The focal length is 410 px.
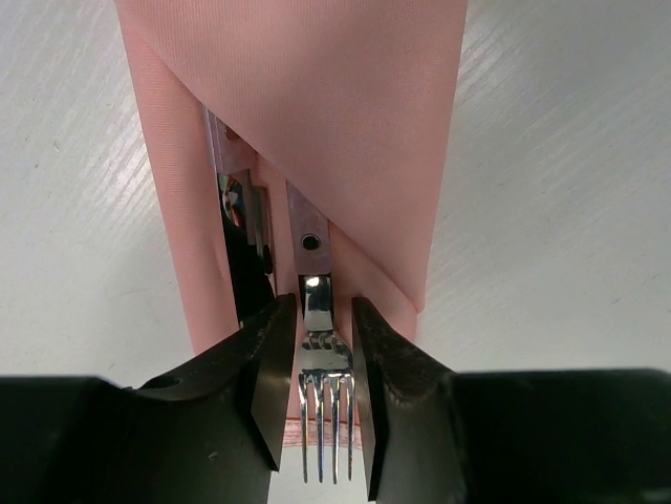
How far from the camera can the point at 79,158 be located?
0.408ft

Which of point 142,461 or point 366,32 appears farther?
point 366,32

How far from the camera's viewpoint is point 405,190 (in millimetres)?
133

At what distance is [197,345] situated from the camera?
159mm

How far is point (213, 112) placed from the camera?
11.4cm

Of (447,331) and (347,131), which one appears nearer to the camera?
(347,131)

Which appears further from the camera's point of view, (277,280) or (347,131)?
(277,280)

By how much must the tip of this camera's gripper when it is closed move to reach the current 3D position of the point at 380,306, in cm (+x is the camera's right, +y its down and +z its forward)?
(2.2, 0.2, 0.7)

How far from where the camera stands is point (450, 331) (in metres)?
0.173

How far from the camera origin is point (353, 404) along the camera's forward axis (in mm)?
177

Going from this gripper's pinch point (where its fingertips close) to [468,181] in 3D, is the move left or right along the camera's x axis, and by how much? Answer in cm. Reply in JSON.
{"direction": "right", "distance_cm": 4.9}

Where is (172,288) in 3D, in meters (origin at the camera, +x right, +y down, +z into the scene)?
(-0.062, 0.011, 0.152)

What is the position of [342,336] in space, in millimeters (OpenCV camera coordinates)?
(2, 31, 161)

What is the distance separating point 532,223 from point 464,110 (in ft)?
0.165

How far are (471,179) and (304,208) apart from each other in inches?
2.22

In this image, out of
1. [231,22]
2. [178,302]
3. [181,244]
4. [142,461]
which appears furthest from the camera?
[178,302]

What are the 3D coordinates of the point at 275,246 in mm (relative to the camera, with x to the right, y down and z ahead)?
(-22, -4, 141)

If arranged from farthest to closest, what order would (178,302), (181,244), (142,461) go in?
1. (178,302)
2. (181,244)
3. (142,461)

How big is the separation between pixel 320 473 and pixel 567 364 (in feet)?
0.425

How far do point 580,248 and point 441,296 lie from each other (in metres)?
0.055

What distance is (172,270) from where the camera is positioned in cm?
14.8

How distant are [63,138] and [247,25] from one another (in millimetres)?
66

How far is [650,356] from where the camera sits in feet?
0.620

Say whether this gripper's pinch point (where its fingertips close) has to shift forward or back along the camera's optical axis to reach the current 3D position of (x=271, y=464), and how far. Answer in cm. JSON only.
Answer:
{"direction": "back", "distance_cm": 4.9}

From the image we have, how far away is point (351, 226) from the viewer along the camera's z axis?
0.137m

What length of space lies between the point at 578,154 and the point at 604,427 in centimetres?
12.7

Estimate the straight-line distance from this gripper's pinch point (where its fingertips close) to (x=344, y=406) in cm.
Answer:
5.7
